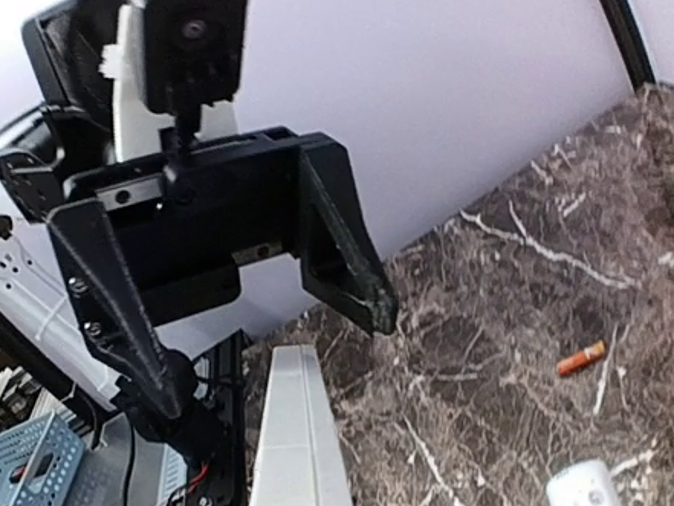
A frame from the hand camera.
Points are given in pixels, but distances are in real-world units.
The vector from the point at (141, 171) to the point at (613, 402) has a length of 0.356 m.
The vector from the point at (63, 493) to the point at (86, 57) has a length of 0.683 m.
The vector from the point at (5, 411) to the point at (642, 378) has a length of 1.356 m.
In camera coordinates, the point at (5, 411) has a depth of 1.107 m.
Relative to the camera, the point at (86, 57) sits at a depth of 0.212 m.
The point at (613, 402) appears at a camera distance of 0.349 m.
